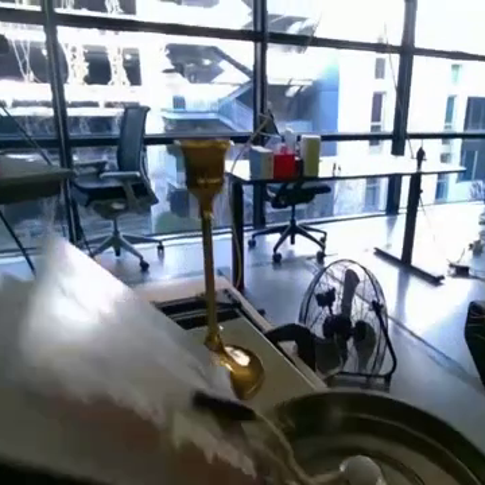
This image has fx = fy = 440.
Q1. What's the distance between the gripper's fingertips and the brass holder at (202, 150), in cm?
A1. 15.9 centimetres

